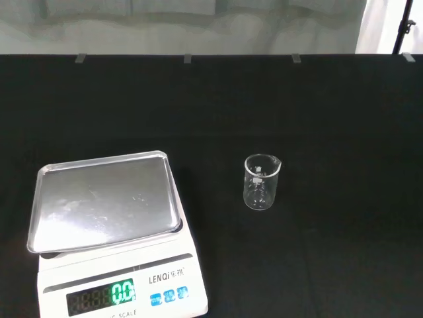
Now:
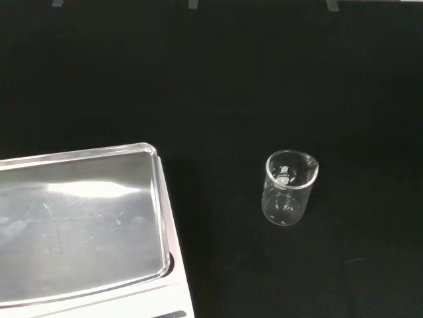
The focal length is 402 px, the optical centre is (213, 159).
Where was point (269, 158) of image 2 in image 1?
[247, 159]
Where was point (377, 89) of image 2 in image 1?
[330, 118]
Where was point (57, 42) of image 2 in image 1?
[84, 89]
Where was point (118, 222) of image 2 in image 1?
[143, 200]
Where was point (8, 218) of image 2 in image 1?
[66, 200]
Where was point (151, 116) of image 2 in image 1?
[160, 139]
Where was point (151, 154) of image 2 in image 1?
[163, 158]
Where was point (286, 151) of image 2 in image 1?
[258, 154]
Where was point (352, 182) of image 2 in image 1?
[310, 181]
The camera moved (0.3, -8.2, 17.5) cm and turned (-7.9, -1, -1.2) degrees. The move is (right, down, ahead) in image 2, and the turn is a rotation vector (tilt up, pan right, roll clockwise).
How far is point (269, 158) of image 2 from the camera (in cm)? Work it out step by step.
Match in image 1: (247, 159)
Lens distortion: small
Corrected for the turn = (247, 159) rotated by (7.9, 1, 1.2) degrees = (255, 104)
Disparity in y = 104 - 158 = -54 px
Pixels from centre = 104 - 159 = -55 px
Depth = (focal length × move down - pixels from centre × move ahead) / disparity = (402 × (-8.2) - (-55) × 17.5) / (-54) = (-3296.4 - (-962.5)) / (-54) = -2333.9 / (-54) = 43.2 cm
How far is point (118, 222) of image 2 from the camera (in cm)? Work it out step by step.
Match in image 1: (143, 200)
Lens distortion: small
Corrected for the turn = (143, 200) rotated by (7.9, 1, 1.2) degrees = (150, 143)
Disparity in y = 143 - 222 = -79 px
Pixels from centre = 143 - 159 = -16 px
Depth = (focal length × move down - pixels from centre × move ahead) / disparity = (402 × (-8.2) - (-16) × 17.5) / (-79) = (-3296.4 - (-280)) / (-79) = -3016.4 / (-79) = 38.2 cm
